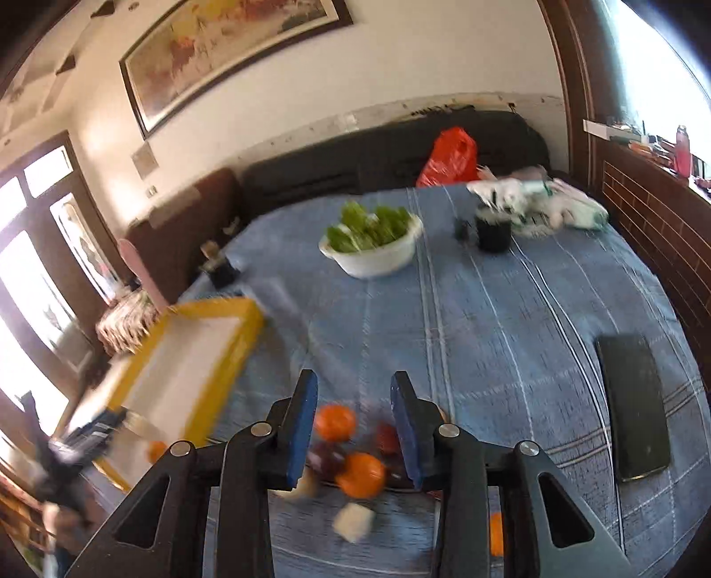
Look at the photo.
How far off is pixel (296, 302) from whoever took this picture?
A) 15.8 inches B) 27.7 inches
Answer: A
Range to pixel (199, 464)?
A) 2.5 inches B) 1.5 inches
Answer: A
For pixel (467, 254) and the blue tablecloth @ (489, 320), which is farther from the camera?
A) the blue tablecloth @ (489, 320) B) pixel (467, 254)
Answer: B
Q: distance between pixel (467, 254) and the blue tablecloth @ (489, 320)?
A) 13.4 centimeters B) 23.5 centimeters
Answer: A
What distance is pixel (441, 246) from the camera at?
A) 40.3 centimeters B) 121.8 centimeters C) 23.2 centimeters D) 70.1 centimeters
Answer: A
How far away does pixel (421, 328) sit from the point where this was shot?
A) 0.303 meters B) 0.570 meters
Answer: A
